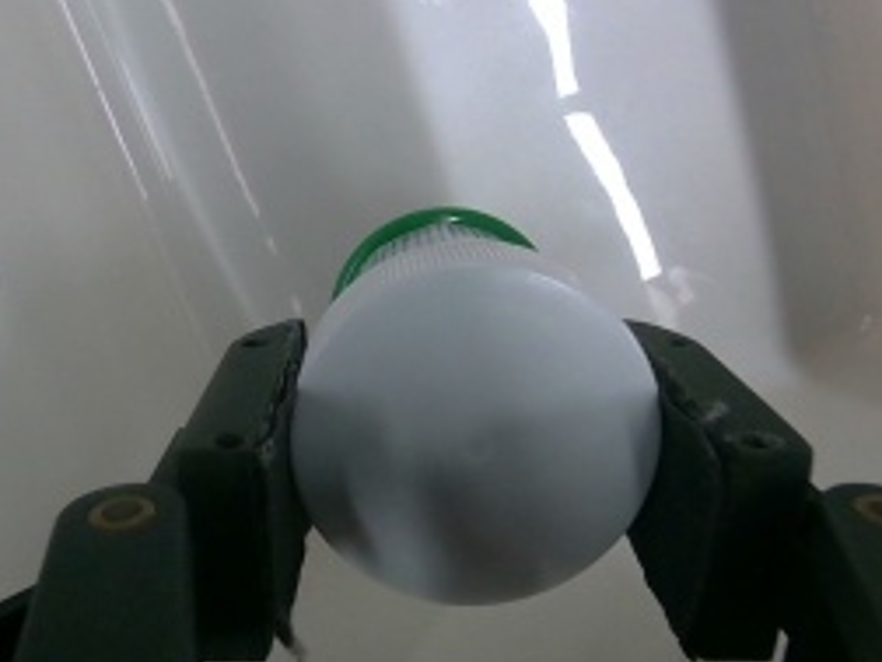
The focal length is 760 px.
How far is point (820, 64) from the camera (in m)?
0.16
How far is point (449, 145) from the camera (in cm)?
16.6
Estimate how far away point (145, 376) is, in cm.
18.2
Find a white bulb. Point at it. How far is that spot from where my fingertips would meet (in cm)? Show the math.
Where the fingertips would meet: at (457, 387), depth ≈ 11.2 cm
White bulb: at (474, 432), depth ≈ 8.3 cm
Ahead = object depth - fingertip depth = 8.3 - 11.2 = -2.9 cm
Right of the fingertips ≈ -0.1 cm
Down from the fingertips ≈ 0.3 cm
Total distance = sqrt(ahead^2 + right^2 + down^2) = sqrt((-2.9)^2 + (-0.1)^2 + 0.3^2) = 2.9 cm
